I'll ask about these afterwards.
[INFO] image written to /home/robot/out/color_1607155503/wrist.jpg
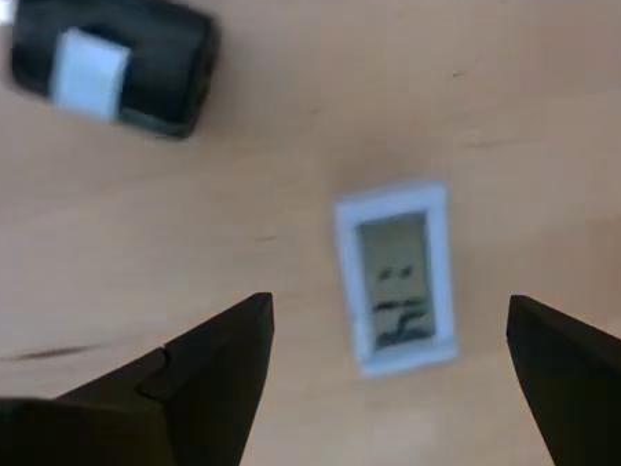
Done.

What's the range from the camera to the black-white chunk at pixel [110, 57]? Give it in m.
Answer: About 0.10 meters.
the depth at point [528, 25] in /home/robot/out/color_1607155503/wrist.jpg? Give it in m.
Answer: About 0.14 meters.
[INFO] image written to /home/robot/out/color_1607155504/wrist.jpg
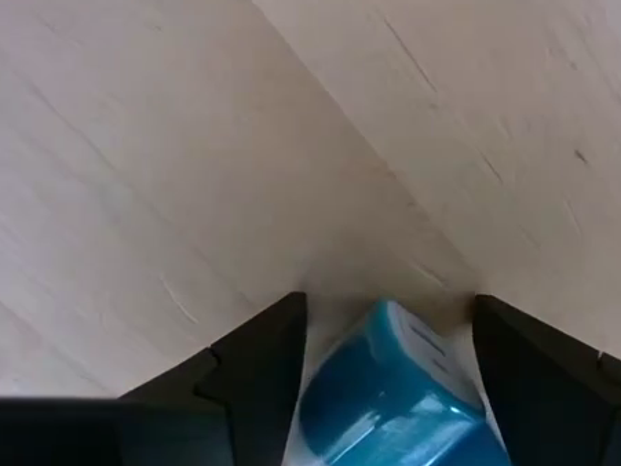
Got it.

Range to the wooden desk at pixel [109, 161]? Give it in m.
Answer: About 0.10 meters.
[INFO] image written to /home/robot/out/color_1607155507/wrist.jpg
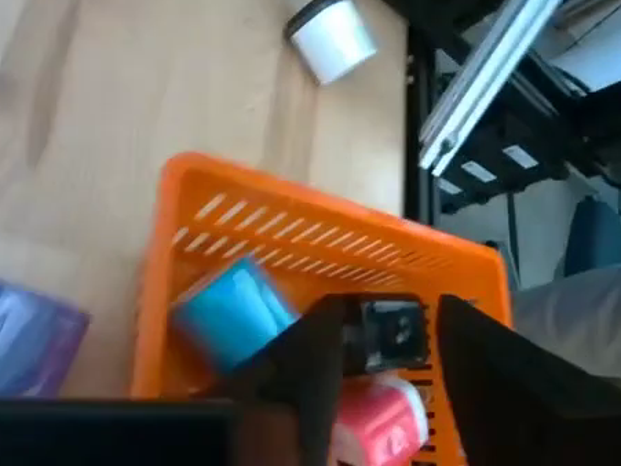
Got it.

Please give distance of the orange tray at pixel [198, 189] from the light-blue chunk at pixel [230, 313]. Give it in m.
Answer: About 0.04 meters.
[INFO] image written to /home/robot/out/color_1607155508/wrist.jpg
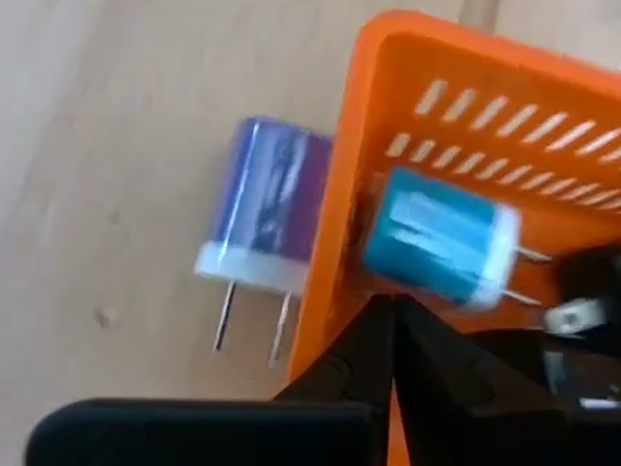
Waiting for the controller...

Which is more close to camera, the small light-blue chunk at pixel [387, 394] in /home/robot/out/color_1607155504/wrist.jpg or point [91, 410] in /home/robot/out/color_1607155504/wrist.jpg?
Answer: Point [91, 410] in /home/robot/out/color_1607155504/wrist.jpg.
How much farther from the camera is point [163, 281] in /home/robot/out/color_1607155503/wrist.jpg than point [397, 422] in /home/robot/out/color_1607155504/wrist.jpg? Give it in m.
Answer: 0.07 meters.
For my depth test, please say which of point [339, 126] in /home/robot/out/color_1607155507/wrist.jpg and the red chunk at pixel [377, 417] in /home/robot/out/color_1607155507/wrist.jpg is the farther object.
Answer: Point [339, 126] in /home/robot/out/color_1607155507/wrist.jpg.
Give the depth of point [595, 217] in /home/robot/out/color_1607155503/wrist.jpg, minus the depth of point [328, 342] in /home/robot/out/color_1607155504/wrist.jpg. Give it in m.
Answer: 0.05 meters.
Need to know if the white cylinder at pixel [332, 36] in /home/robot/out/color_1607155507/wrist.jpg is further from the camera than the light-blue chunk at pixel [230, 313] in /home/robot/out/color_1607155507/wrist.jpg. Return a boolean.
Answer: True
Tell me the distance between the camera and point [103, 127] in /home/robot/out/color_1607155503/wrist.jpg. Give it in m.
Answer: About 0.14 meters.
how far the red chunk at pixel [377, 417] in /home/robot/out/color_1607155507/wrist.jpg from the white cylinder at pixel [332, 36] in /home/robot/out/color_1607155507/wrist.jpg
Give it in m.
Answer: About 0.17 meters.
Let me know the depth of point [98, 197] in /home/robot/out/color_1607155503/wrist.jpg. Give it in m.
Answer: About 0.14 meters.
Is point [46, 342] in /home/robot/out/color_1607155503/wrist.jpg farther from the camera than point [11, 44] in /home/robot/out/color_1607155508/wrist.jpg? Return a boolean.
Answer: True
